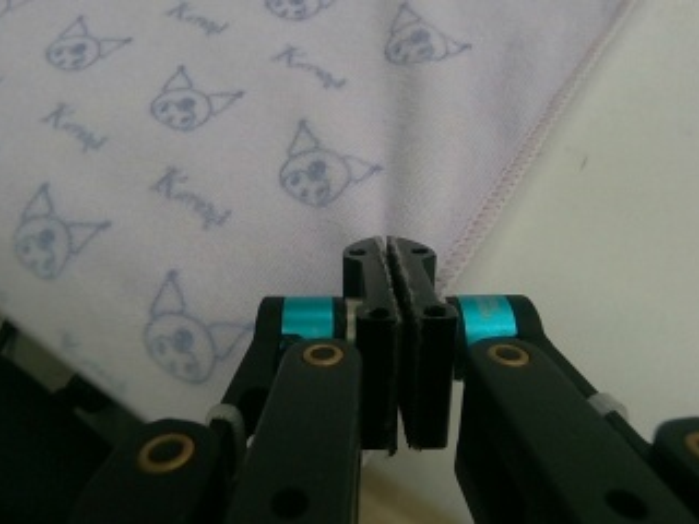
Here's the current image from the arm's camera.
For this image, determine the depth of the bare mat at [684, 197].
Around 0.131 metres.
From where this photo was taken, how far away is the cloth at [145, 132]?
Around 0.150 metres.
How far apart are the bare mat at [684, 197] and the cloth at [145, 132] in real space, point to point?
Around 0.160 metres.
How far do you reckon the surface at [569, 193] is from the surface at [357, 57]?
Around 0.078 metres.
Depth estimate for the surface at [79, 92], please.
Around 0.158 metres.
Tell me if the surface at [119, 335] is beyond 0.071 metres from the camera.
Yes.
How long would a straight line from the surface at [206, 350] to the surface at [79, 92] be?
Around 0.107 metres.
